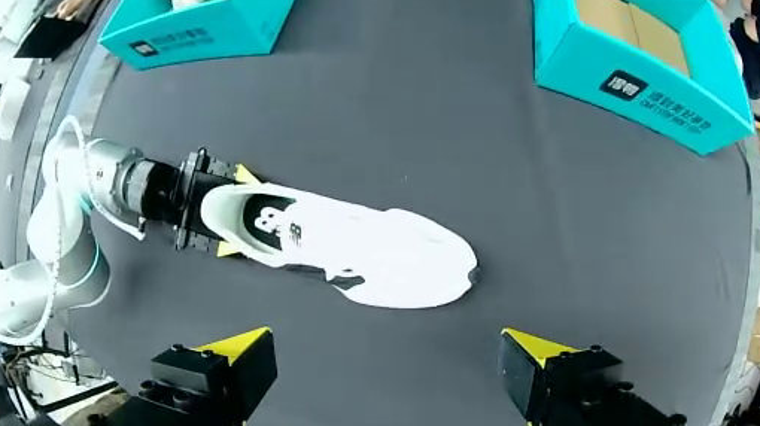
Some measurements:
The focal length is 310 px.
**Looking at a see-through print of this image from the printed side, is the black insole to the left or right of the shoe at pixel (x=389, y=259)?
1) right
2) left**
2

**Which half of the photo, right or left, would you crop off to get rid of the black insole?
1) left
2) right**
1

